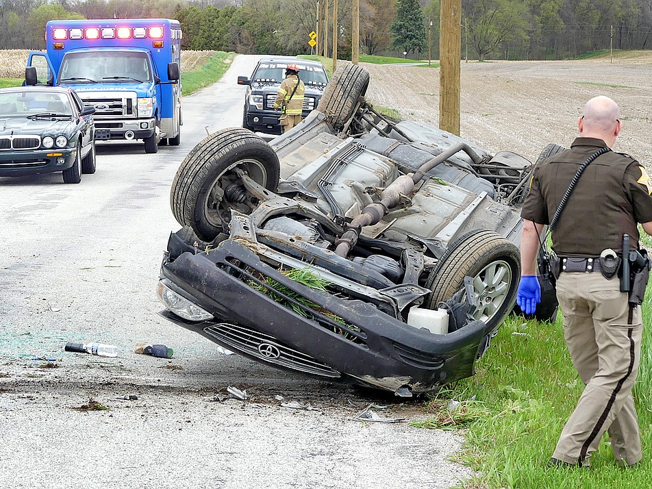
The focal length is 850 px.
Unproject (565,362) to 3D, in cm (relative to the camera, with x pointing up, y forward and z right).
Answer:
(-84, 607, 171)

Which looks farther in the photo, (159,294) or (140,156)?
(140,156)

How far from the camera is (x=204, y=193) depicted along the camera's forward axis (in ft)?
20.7

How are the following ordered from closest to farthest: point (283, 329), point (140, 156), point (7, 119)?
1. point (283, 329)
2. point (7, 119)
3. point (140, 156)

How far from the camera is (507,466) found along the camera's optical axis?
13.5 ft

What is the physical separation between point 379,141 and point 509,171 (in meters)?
1.45

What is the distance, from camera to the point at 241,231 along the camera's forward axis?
5641 mm

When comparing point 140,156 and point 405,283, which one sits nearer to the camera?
point 405,283

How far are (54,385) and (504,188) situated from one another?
4.97 m

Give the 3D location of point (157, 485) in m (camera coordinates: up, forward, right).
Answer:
(-1.12, 3.92, -0.78)

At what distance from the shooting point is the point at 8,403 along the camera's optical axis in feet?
16.1

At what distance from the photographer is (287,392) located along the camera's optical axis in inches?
215

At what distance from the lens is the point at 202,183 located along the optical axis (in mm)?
6278

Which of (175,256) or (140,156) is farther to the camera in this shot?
(140,156)

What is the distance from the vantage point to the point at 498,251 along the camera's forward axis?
566 centimetres

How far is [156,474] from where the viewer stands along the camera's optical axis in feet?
13.2

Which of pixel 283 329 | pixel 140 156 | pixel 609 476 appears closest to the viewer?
pixel 609 476

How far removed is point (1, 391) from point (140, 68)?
640 inches

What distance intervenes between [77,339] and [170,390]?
52.0 inches

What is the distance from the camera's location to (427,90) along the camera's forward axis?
5158 cm

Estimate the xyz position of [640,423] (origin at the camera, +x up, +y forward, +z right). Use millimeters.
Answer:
(-1020, 4864, 1788)

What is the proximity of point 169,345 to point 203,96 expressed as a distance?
40196 mm

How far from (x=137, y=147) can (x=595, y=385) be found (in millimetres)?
19239
